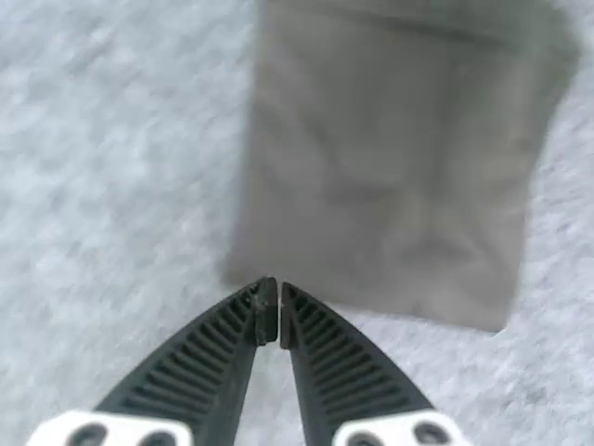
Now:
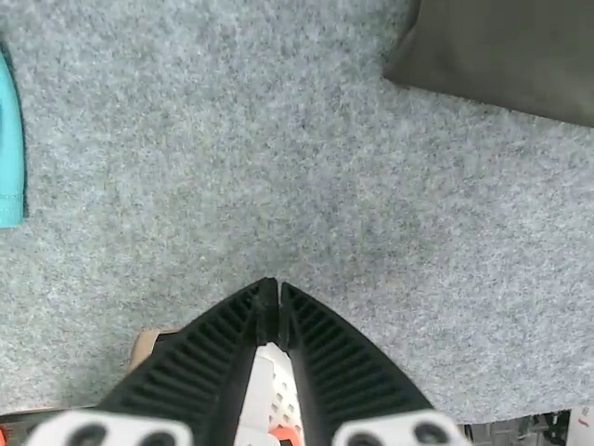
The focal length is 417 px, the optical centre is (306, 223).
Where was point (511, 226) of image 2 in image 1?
hidden
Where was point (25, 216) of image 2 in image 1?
out of view
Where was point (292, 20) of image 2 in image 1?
[145, 241]
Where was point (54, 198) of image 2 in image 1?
out of view
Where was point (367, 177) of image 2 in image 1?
hidden
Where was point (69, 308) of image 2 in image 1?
out of view
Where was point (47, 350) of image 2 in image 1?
out of view
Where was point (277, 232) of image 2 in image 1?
hidden
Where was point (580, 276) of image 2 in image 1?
hidden
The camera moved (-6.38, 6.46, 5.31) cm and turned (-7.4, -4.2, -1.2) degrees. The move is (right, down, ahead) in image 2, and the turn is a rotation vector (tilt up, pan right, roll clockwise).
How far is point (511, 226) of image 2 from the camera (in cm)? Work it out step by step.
Same point in image 1: hidden, so can't triangulate
Estimated depth ≈ 21.5 cm
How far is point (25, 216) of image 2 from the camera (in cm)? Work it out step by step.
Same point in image 1: out of view, so can't triangulate
Estimated depth ≈ 21.8 cm
